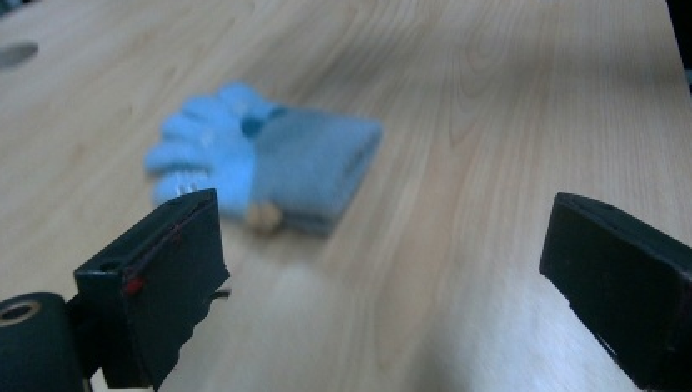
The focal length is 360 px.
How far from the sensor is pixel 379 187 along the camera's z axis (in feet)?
0.631

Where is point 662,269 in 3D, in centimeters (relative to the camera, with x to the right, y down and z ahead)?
(5.3, 1.2, 6.0)

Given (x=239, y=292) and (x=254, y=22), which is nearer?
(x=239, y=292)

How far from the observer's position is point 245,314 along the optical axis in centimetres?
15.4

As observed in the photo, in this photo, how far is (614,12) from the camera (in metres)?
0.289

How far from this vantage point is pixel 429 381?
0.132 meters

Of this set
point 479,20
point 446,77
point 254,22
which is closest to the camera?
point 446,77

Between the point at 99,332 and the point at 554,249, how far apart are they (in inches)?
3.80

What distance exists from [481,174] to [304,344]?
0.404 ft

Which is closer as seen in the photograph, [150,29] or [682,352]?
[682,352]

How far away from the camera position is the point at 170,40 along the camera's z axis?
315 millimetres

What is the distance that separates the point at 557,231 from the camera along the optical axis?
0.282ft

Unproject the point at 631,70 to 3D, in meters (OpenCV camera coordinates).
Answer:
(0.191, -0.084, 0.239)

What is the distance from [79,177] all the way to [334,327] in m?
0.181

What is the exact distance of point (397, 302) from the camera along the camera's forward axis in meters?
0.152

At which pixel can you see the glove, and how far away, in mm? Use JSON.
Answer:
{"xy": [279, 162], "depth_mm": 172}

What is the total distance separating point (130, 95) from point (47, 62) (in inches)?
4.46

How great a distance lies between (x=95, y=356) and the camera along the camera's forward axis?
2.44 inches
